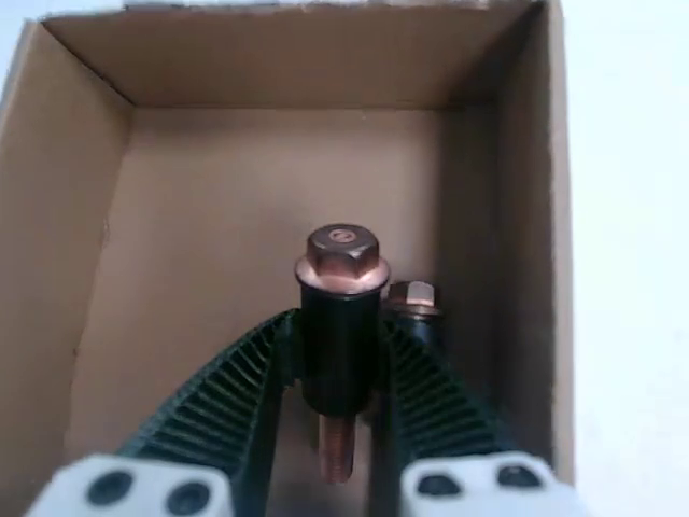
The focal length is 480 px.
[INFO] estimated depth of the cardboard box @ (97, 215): 18.0 centimeters
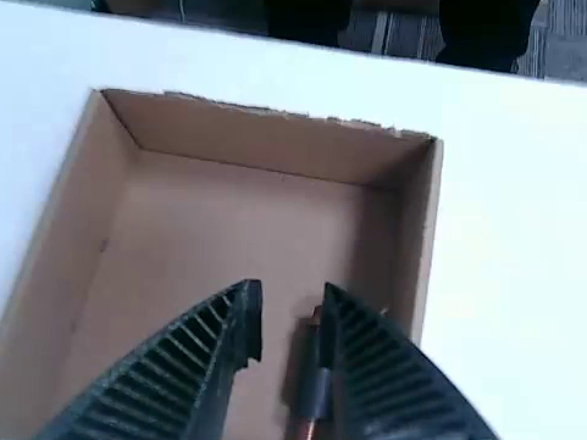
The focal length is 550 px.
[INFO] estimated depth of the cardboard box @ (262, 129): 23.6 centimeters
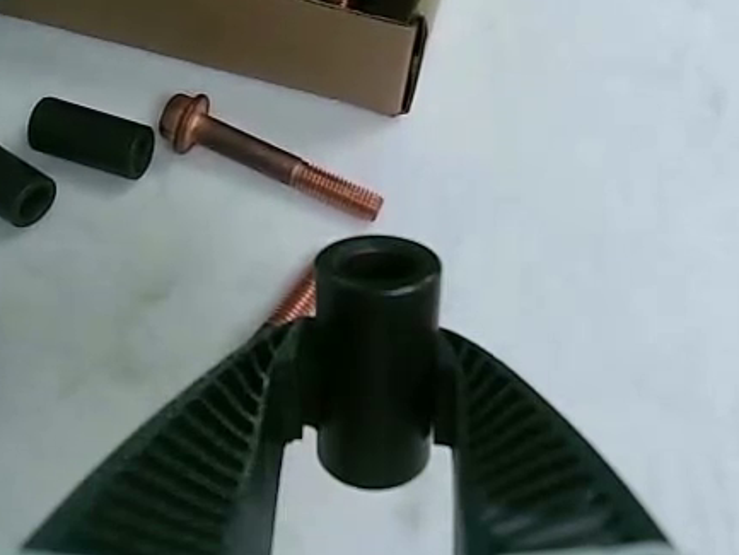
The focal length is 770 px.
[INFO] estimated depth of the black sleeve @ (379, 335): 12.2 centimeters
